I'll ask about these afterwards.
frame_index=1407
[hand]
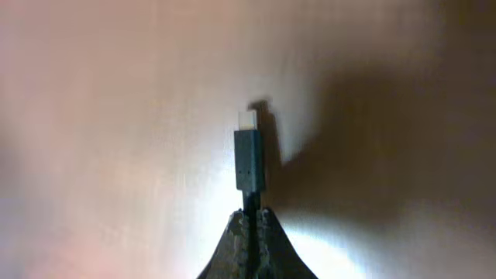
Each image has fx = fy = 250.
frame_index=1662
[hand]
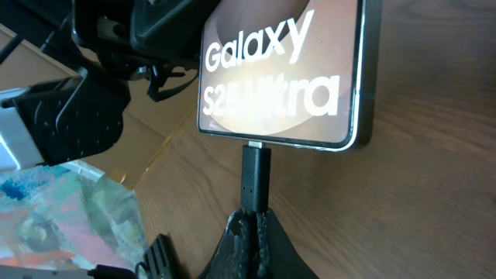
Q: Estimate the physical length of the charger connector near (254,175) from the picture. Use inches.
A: 0.9 inches
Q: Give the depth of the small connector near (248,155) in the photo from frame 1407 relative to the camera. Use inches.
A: 3.7 inches
